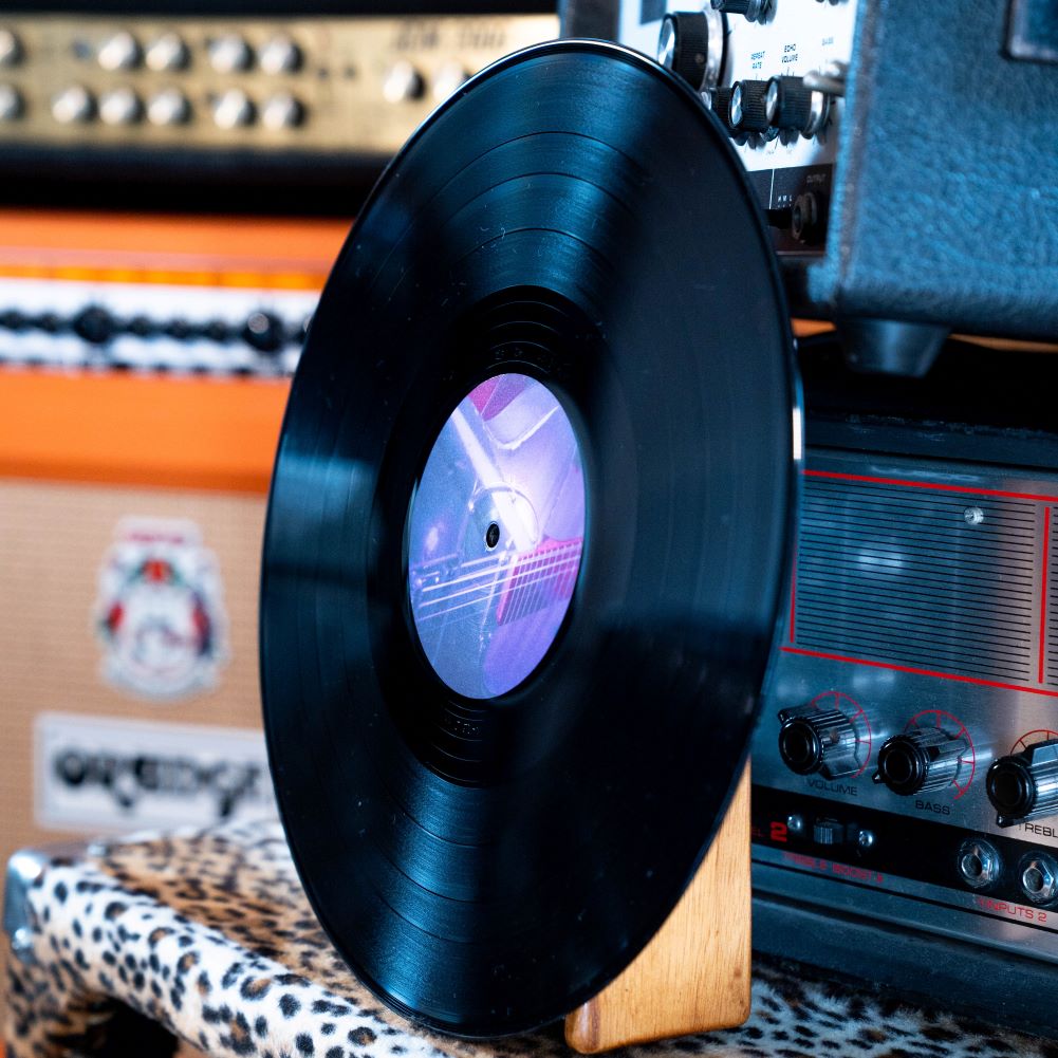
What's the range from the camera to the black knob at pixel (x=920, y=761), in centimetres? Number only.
63.0

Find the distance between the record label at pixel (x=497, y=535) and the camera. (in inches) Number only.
24.5

